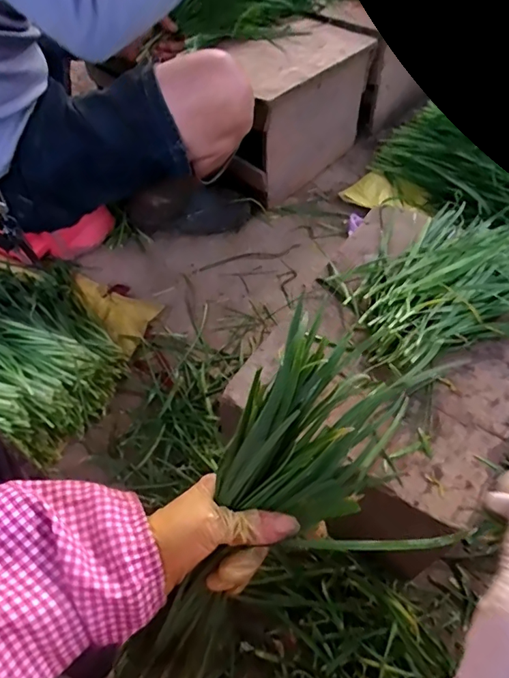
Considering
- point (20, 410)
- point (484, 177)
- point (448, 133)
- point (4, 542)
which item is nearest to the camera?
point (4, 542)

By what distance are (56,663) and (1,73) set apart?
2.448ft

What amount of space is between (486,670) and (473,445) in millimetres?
306

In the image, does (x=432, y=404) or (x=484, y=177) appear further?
(x=484, y=177)

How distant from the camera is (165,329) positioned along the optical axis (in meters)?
0.873

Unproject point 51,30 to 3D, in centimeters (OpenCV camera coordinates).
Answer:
(-31.9, -48.5, 76.1)

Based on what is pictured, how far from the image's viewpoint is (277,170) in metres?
1.030

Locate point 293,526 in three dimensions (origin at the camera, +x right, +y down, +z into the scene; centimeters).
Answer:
(2.6, 12.7, 32.8)

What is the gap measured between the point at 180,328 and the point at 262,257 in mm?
243

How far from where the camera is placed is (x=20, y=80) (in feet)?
2.388

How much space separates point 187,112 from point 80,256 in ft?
1.551

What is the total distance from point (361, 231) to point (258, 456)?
501 mm

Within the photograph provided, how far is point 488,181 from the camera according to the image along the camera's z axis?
984 mm

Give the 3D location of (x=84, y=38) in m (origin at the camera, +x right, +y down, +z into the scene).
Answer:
(-0.192, -0.340, 0.548)

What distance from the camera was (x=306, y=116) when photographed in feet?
3.330

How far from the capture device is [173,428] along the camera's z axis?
73.8 cm

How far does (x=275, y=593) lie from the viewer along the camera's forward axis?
60.5 centimetres

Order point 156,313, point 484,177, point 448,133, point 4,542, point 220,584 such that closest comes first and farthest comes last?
point 4,542
point 220,584
point 156,313
point 484,177
point 448,133

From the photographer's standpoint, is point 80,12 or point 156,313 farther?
point 156,313

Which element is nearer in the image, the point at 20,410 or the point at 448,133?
the point at 20,410

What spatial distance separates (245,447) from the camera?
31.9 cm

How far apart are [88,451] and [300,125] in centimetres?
76.3

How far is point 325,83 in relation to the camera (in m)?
0.997
